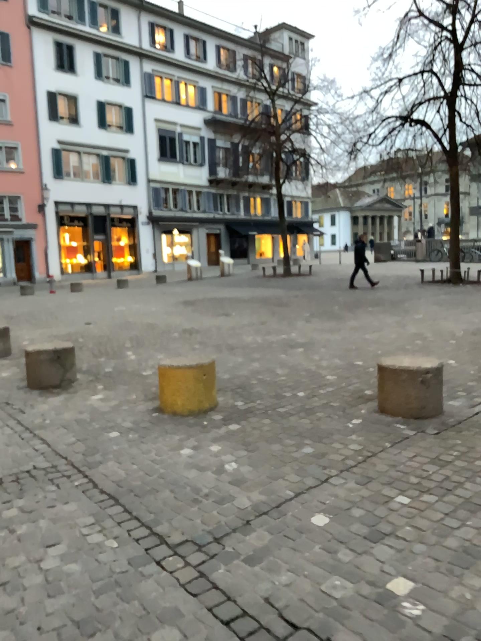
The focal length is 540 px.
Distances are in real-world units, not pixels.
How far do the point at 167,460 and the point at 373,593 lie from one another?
1.73 meters

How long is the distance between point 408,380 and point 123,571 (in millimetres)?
2547

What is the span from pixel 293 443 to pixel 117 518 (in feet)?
4.46

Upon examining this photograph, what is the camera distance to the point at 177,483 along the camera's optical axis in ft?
10.4

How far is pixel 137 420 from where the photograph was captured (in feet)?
14.2

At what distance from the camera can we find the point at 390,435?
3.74 metres

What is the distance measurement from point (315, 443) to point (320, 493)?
740mm

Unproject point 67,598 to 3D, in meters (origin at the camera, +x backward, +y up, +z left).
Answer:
(-2.12, -1.13, 0.68)

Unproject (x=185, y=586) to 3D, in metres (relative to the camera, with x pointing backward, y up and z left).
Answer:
(-2.20, -1.12, 0.22)

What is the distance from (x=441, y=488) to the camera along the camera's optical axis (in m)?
2.91

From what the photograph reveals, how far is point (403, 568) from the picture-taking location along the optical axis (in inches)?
87.8

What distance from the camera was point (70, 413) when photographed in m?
4.67

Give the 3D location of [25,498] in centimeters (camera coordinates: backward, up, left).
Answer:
(-305, -105, 122)

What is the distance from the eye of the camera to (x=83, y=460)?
11.8 ft

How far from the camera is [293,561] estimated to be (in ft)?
7.65

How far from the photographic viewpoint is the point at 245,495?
9.71 ft
